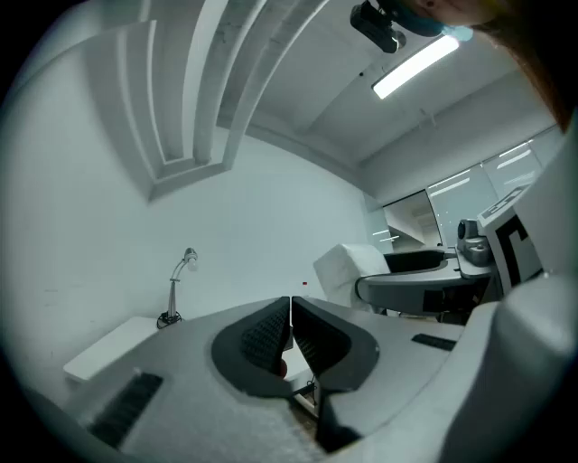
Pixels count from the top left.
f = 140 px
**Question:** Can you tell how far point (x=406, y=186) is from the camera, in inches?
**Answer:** 85.2 inches

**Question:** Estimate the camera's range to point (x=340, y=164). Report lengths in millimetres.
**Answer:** 2407 millimetres

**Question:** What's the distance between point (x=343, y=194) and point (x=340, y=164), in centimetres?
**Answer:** 96.9 centimetres

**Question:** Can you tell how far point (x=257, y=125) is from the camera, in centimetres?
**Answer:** 158.6 centimetres

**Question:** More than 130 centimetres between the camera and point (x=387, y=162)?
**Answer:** Yes

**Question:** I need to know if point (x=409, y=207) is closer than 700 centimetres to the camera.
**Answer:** Yes

